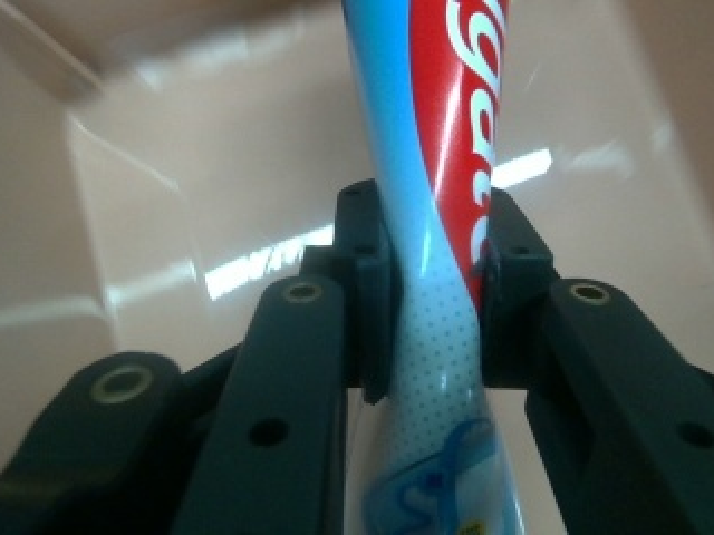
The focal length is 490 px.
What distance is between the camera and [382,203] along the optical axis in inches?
3.77

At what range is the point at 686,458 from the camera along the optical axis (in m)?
0.048

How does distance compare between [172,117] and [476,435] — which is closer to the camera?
[476,435]

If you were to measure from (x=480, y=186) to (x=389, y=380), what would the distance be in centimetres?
4.1

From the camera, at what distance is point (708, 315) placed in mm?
166

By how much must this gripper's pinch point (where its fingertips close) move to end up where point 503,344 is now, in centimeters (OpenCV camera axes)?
(1.6, 1.9, -1.9)

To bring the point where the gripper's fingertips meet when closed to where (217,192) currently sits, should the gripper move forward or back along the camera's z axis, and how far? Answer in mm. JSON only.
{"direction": "forward", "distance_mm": 74}

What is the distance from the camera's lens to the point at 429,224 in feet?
0.291

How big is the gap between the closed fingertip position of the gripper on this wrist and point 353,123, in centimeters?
9.2

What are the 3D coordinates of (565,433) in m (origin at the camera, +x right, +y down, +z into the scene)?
(0.033, 0.026, 0.073)

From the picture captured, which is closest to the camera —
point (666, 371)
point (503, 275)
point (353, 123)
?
point (666, 371)

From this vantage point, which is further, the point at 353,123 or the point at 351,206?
the point at 353,123

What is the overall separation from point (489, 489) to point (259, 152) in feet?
0.459

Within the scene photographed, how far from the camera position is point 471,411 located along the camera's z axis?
3.45 inches

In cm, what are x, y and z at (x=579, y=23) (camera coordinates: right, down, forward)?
(8.6, -9.5, 18.2)

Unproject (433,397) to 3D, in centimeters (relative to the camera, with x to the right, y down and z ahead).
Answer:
(1.4, 2.4, 8.7)

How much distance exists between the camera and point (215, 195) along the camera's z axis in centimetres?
18.1

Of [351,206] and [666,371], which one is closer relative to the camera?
[666,371]

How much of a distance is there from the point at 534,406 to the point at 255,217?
124mm

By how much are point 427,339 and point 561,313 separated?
24 millimetres

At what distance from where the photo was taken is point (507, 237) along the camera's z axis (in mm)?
90

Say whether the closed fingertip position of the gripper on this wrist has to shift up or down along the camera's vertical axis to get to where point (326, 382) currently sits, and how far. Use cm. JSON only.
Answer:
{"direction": "down", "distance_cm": 1.9}

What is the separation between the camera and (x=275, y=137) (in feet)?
0.601

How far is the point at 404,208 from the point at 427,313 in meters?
0.020

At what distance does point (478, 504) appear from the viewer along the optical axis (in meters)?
0.088

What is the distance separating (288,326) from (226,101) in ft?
0.454

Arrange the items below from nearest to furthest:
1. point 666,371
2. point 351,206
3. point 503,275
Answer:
1. point 666,371
2. point 503,275
3. point 351,206
